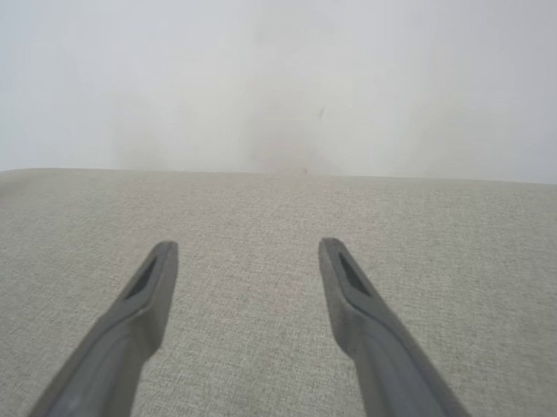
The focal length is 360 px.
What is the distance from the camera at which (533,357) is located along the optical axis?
0.579ft

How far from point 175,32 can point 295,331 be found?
500mm

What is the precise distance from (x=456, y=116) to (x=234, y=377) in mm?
426

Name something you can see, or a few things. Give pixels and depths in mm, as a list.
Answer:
- wall (307,48): 480 mm

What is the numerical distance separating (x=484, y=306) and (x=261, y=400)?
133mm

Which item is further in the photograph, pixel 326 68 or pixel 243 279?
pixel 326 68

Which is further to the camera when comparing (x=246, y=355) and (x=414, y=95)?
(x=414, y=95)

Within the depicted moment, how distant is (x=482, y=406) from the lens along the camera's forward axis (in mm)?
160

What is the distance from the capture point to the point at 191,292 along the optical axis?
8.85 inches

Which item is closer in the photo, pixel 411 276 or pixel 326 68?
pixel 411 276

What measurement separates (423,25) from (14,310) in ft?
1.573

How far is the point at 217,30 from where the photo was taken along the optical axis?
20.05 inches

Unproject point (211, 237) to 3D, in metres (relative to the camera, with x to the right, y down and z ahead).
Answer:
(-0.051, 0.022, 0.271)

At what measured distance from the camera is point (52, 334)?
206mm

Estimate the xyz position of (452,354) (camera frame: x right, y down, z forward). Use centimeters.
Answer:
(8.7, 7.3, 18.0)

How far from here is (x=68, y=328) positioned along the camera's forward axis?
209 mm

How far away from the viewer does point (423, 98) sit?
46.3cm

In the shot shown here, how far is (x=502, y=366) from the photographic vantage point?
0.174 metres
